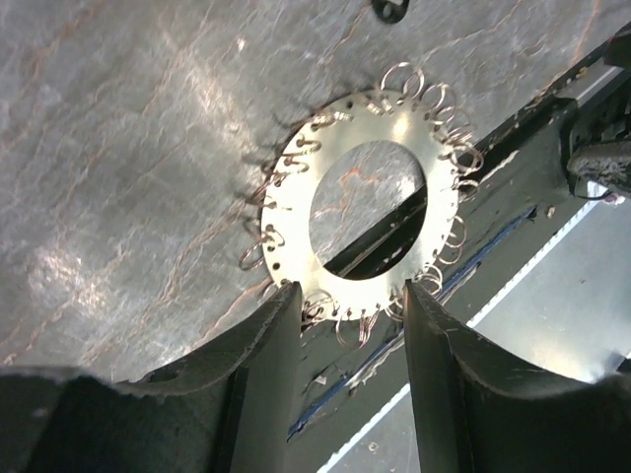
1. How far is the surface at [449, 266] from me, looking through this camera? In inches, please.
12.3 inches
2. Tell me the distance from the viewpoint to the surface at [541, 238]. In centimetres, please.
36.4 centimetres
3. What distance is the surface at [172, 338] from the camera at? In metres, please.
0.218 metres
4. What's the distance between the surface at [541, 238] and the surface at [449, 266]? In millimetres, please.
117 millimetres
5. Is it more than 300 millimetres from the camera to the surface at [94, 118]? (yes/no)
No
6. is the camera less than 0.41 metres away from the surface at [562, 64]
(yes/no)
Yes
